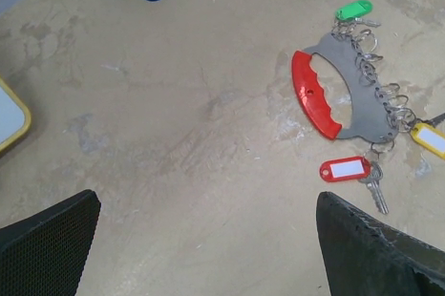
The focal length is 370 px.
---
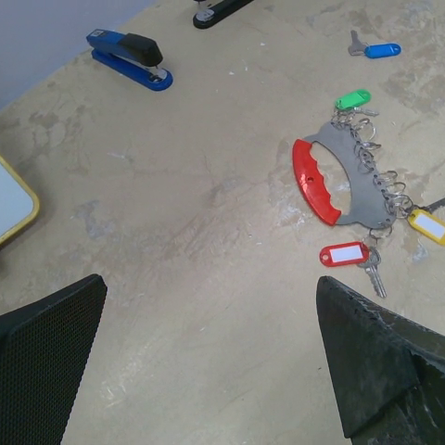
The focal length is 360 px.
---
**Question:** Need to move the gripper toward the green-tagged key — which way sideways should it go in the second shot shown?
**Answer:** right

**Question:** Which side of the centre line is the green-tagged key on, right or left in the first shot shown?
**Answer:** right

